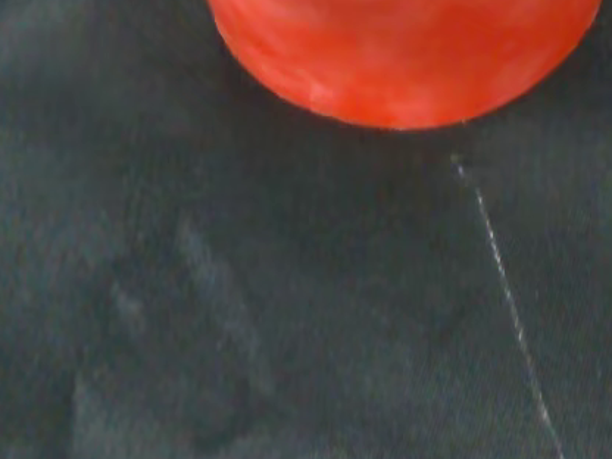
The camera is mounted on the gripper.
please estimate depth for the stand seen at (412, 24)
Answer:
Around 6.0 inches.
Depth reading at the point at (303, 255)?
Answer:
Around 7.2 inches.
Which one is less deep in the scene, the point at (389, 374) or the point at (430, 11)?
Answer:
The point at (430, 11).
If you measured straight from the point at (430, 11) to the point at (303, 255) with a ruler, what would you get?
Answer:
Around 2.3 inches.
